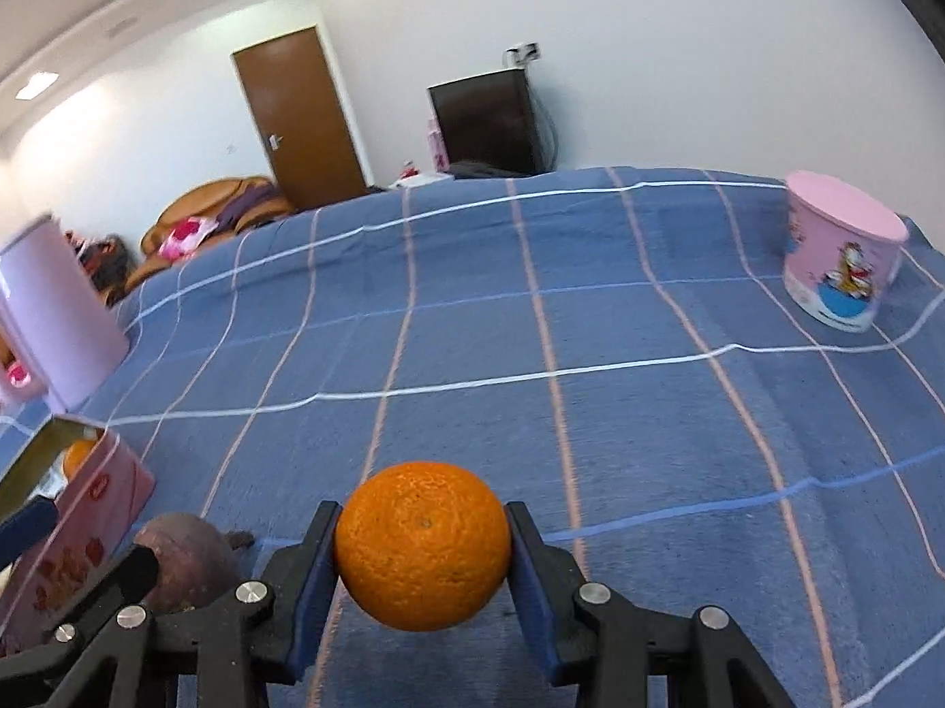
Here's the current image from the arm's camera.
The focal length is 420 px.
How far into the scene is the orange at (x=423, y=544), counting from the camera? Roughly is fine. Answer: 9 centimeters
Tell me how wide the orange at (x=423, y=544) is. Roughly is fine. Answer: 4 centimeters
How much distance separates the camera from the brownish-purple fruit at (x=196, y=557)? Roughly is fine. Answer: 13 centimeters
